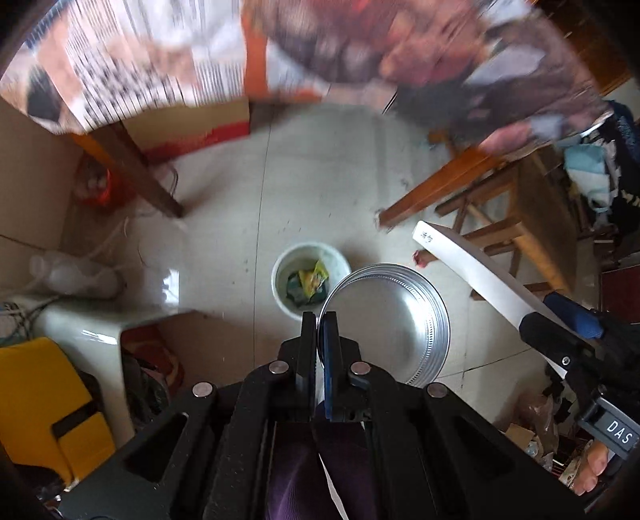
**Question:** Along the viewing direction, how far away is pixel (440,361)? Measure in inches. Digits only.
**Answer:** 4.8

**Question:** What is the true 3D distance from pixel (285,117) to pixel (473,121)? Measure in inches. Digits only.
**Answer:** 29.5

**Question:** Please determine how far apart pixel (440,361) and pixel (444,335) are. Measure in inches. Digits only.
**Answer:** 0.6

**Question:** What's the range from the camera to pixel (444,335)? Measure in inches. Digits only.
**Answer:** 5.0

**Question:** What's the distance to pixel (285,117) from the camera position? Measure in inches. Digits only.
**Answer:** 31.3

**Question:** Is pixel (397,316) more distant from the camera than 10in?
**Answer:** no

**Question:** Which is more close to camera, pixel (247,305) or pixel (473,121)?
**Answer:** pixel (473,121)

**Question:** Report the depth value at pixel (469,389). Measure in inches. Digits only.
**Answer:** 30.4

